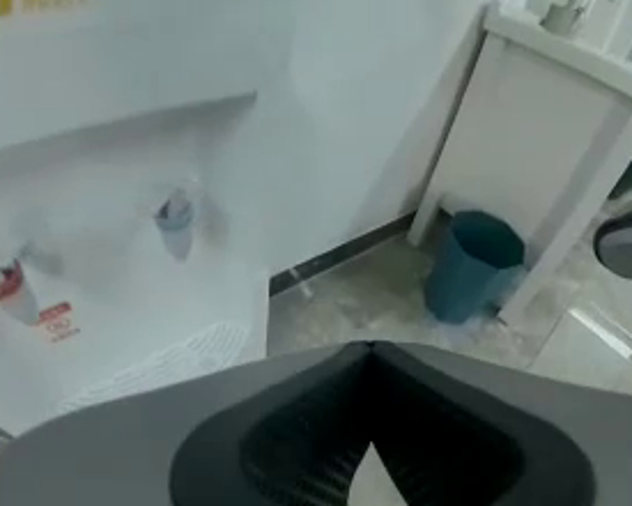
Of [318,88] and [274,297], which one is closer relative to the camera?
[318,88]

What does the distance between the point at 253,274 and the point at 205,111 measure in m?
0.183

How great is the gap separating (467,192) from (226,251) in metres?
0.853

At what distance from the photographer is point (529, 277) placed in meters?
0.897

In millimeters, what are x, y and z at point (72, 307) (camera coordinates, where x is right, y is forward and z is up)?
(-200, 268, -51)

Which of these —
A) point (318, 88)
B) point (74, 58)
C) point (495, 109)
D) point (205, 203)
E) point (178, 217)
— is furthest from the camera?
point (495, 109)

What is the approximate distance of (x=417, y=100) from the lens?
774mm

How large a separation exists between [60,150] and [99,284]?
12.4 cm

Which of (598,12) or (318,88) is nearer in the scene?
(318,88)

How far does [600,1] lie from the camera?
1.364 m

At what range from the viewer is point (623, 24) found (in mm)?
1817

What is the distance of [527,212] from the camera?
0.850m

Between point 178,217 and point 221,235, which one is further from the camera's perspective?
point 221,235

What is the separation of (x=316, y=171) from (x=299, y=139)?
0.109 meters

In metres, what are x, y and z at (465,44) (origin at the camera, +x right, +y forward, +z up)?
(0.380, 0.728, 0.529)

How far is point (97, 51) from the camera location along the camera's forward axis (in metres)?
0.132

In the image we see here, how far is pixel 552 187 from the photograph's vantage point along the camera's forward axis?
76.5 centimetres

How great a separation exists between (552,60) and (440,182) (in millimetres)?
502

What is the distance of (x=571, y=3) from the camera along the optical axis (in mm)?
785

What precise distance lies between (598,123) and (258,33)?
83.0cm

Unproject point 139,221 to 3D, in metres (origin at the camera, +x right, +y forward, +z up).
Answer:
(-0.137, 0.260, 0.020)

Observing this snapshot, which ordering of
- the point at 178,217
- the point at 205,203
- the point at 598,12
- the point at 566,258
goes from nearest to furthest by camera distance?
the point at 178,217 → the point at 205,203 → the point at 566,258 → the point at 598,12

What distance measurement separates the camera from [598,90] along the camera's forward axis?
1.877 ft
